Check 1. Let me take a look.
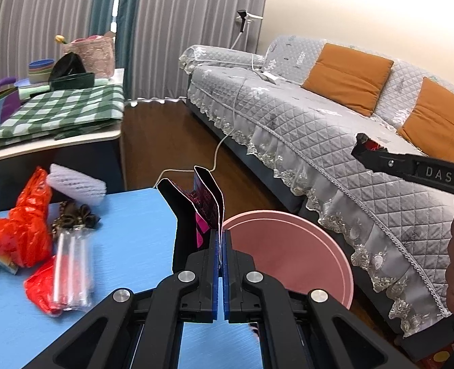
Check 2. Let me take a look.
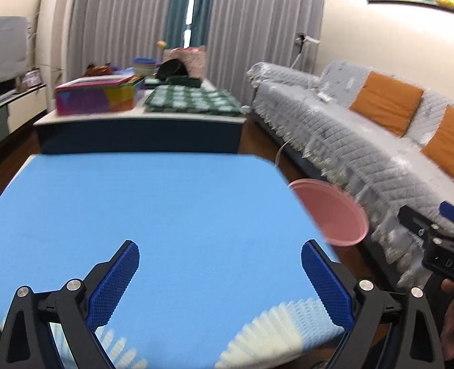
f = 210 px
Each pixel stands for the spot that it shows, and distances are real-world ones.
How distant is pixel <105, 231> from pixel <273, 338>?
11.2in
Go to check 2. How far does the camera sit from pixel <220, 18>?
67.0in
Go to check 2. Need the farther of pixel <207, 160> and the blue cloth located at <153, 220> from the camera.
pixel <207, 160>
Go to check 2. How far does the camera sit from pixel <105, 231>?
11.1in
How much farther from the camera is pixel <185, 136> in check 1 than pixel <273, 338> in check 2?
42.5in
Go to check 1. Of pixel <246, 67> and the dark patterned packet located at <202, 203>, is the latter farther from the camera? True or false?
false
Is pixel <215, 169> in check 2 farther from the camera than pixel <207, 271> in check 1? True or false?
true
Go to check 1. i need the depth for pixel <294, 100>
27.4in
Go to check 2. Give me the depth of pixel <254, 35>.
73.9in
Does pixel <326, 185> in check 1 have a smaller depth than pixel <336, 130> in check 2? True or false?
true
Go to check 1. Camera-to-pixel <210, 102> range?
47.1in
